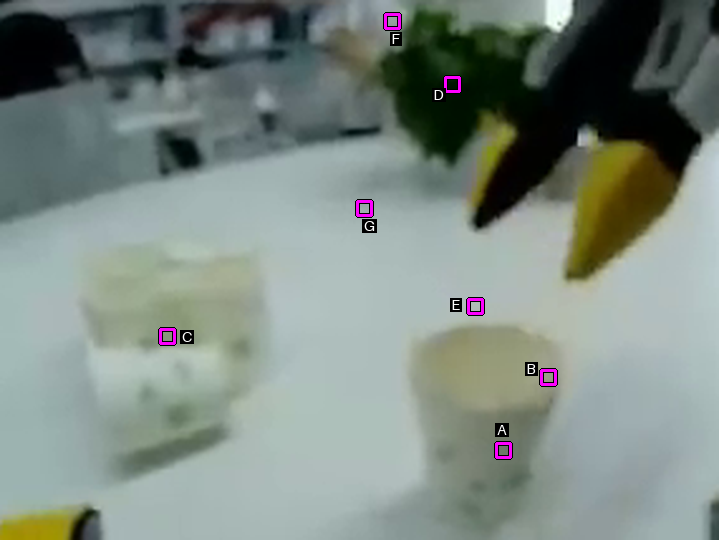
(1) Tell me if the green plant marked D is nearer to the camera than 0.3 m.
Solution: no
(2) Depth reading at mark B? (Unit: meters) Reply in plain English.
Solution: The camera is 0.233 m from mark B.
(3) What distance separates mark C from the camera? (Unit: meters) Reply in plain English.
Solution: I'd say 0.343 m.
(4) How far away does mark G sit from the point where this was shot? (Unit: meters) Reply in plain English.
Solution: Somewhere near 0.815 m.
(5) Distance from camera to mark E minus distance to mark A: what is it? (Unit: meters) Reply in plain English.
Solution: By about 0.267 m.
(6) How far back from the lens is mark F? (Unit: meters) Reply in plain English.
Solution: Maybe 1.538 m.
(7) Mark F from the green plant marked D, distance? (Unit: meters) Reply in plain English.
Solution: My estimate is 0.928 m.
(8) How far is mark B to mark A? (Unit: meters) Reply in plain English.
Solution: Looks like 0.040 m.
